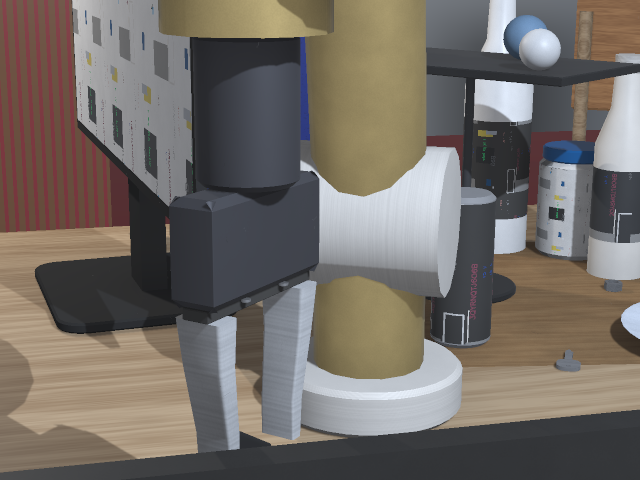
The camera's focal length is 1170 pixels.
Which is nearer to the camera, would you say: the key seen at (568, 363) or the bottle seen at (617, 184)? The key
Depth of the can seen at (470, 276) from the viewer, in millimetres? 1001 mm
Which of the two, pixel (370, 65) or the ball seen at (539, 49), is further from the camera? The ball seen at (539, 49)
